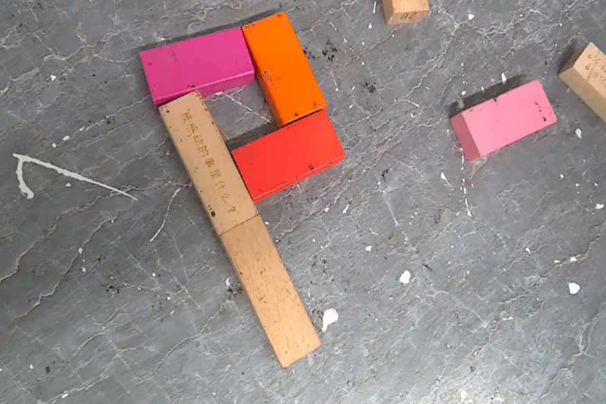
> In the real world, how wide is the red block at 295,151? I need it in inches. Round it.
1
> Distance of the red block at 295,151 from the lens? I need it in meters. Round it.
0.27
